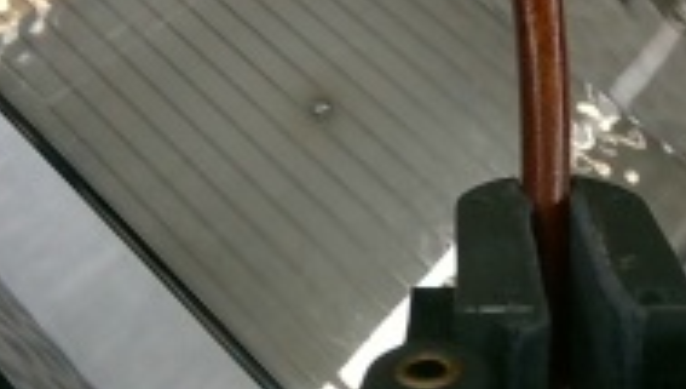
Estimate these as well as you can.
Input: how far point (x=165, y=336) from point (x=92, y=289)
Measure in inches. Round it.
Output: 1 in
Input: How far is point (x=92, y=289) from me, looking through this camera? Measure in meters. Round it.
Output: 0.27 m
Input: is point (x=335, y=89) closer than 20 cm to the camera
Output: no
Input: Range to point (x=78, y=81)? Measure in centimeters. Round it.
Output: 30 cm
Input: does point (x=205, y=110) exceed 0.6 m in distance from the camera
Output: no
